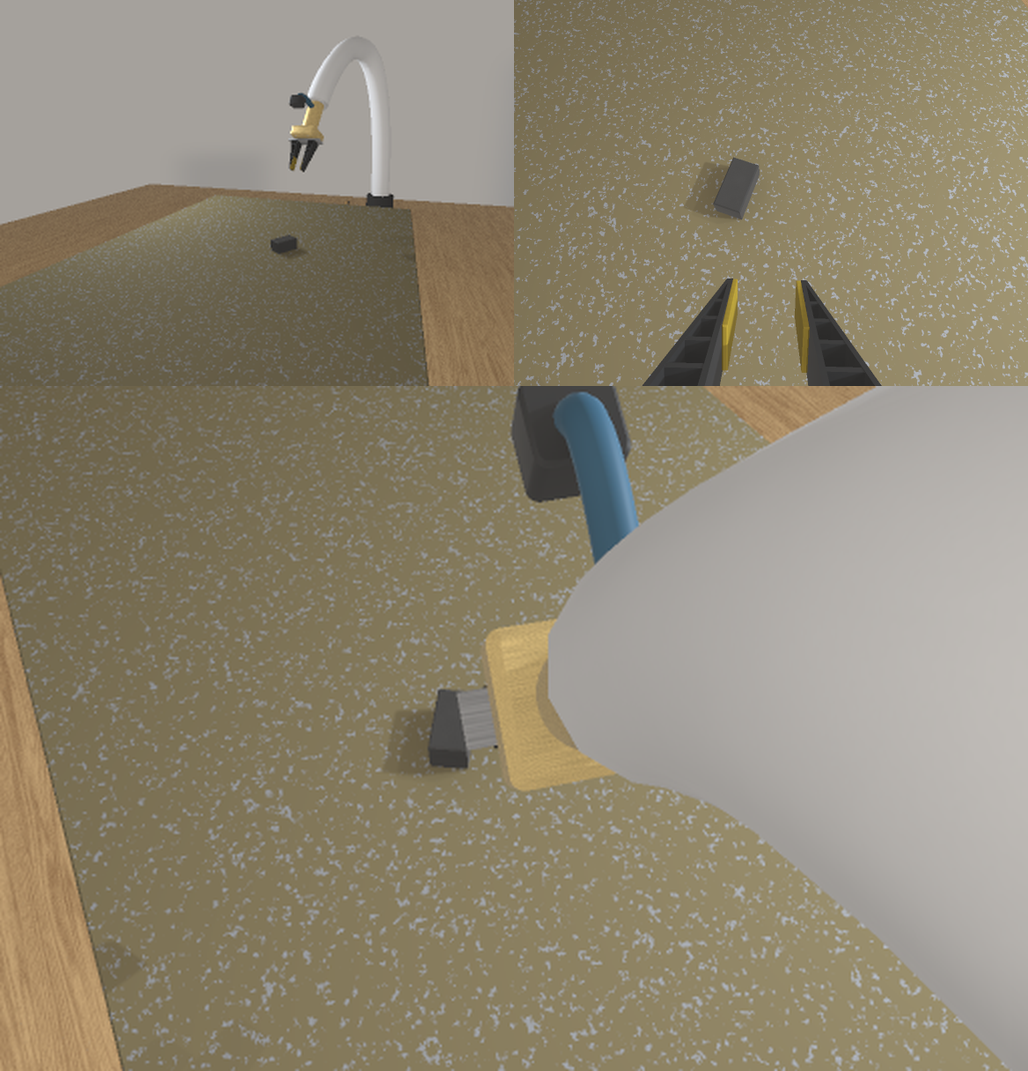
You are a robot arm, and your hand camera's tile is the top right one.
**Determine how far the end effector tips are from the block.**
The block is 6.9 in away.

